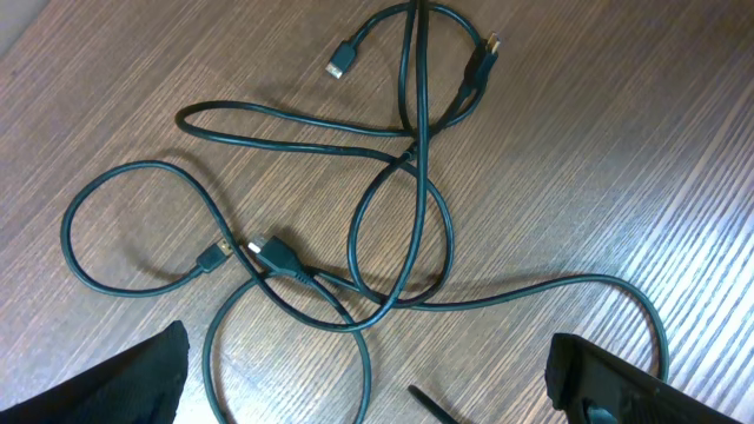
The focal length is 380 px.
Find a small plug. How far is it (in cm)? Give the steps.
Pixel: (213, 257)
Opposite edges: (201, 269), (228, 243)
Size in the image = √((228 - 201)² + (269 - 243)²) = 37 px
True size ≈ 2.7 cm
Distance from the camera = focal length · true size / size in the image = 380 · 2.7 / 37 = 27.7 cm
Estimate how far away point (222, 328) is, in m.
0.288
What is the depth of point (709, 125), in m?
0.286
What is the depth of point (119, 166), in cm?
30.5
